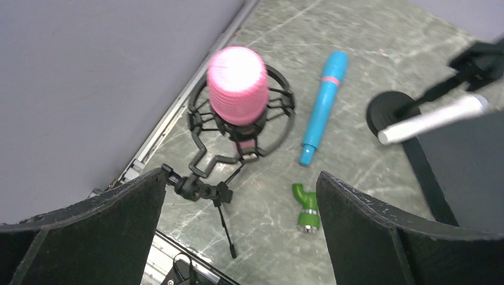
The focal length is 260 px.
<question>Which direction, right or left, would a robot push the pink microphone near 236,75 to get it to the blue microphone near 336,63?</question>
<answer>Right</answer>
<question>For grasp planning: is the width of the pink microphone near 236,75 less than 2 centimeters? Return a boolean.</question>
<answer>False</answer>
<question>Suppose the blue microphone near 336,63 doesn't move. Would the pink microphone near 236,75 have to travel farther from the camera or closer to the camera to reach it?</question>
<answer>Farther</answer>
